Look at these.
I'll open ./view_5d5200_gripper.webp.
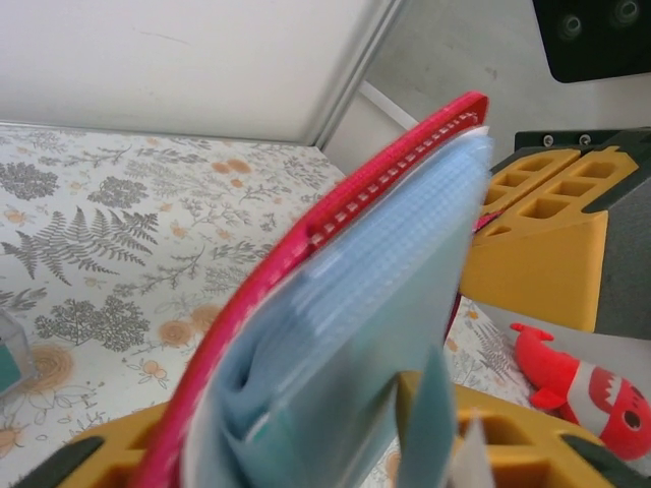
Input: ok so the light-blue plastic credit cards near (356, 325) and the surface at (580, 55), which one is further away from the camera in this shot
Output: The more distant is the surface at (580, 55).
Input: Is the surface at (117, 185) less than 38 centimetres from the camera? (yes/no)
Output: No.
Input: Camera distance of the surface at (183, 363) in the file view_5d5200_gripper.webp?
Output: That's 35.5 centimetres.
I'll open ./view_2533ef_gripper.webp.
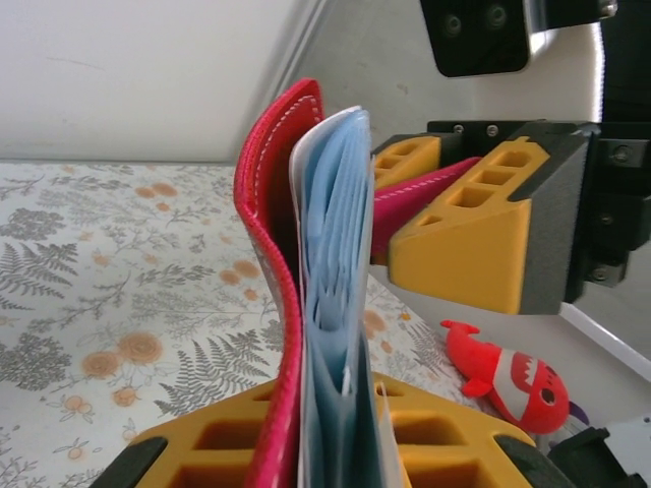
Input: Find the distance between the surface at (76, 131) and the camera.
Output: Close to 63.0 centimetres.
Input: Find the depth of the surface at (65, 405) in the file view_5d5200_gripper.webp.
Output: About 28.6 centimetres from the camera.
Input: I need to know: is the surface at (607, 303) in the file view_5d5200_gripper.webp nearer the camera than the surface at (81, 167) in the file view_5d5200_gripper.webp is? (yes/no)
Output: Yes.
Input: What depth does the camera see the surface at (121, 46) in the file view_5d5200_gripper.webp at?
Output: Roughly 54.7 centimetres from the viewpoint.
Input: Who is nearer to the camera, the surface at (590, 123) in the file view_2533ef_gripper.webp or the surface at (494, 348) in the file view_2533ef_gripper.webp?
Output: The surface at (590, 123) in the file view_2533ef_gripper.webp.
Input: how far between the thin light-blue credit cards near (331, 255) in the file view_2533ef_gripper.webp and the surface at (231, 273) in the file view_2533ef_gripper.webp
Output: I'd say 50.1 centimetres.
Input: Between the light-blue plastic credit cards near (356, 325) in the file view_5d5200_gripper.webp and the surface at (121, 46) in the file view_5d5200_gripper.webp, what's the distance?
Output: Roughly 62.4 centimetres.
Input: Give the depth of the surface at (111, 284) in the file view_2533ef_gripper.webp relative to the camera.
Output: Estimated at 44.1 centimetres.
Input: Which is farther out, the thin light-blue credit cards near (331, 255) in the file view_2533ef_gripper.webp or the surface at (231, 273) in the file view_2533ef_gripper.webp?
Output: I think the surface at (231, 273) in the file view_2533ef_gripper.webp.
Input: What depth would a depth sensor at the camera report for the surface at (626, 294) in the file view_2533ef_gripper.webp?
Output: Looks like 66.7 centimetres.
